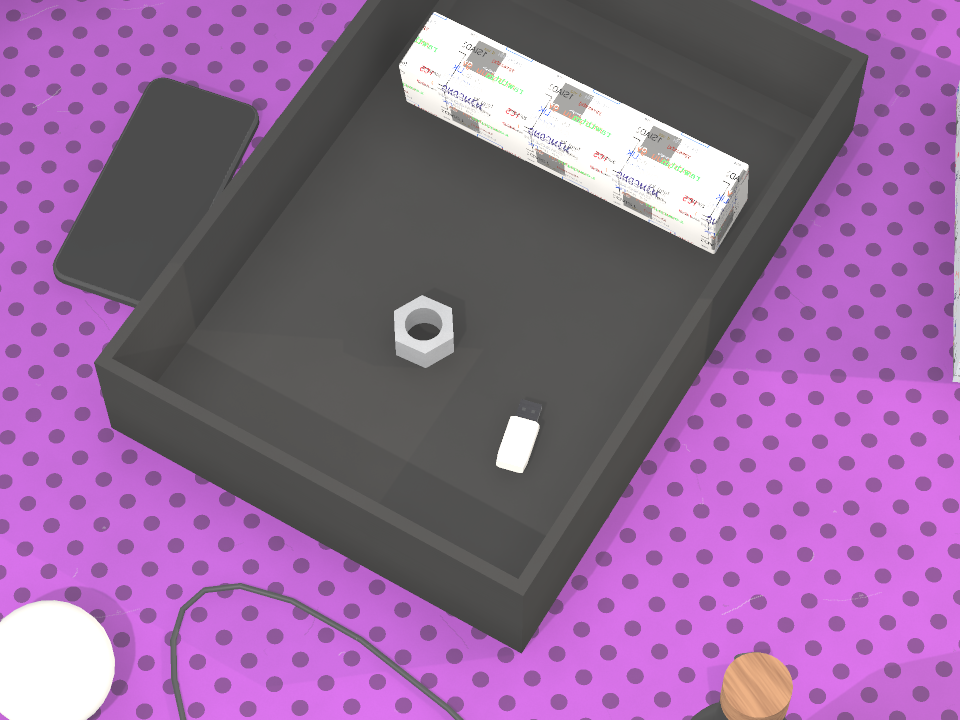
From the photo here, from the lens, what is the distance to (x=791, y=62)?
154.9 centimetres

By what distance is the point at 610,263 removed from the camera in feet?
5.039

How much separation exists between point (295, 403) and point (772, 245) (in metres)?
0.280

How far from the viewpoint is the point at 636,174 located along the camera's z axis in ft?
4.961

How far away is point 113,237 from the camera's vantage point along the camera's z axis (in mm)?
1539

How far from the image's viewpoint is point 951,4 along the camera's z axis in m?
1.624

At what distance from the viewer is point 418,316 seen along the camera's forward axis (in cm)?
151.0

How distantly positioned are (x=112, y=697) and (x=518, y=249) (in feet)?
1.124

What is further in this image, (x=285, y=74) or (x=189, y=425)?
(x=285, y=74)

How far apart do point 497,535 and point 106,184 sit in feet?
1.023

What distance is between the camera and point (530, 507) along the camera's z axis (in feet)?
4.801

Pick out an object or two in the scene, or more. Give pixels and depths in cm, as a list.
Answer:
- box (575, 132): 152.4 cm
- nut (419, 315): 151.0 cm

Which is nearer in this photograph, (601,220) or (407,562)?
(407,562)

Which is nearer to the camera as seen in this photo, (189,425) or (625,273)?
(189,425)

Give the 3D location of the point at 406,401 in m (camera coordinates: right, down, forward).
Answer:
(-0.040, 0.023, 1.494)

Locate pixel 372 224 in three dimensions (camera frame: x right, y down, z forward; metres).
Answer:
(-0.061, -0.077, 1.549)

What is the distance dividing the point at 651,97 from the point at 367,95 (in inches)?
6.52

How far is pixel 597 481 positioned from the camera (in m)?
1.393
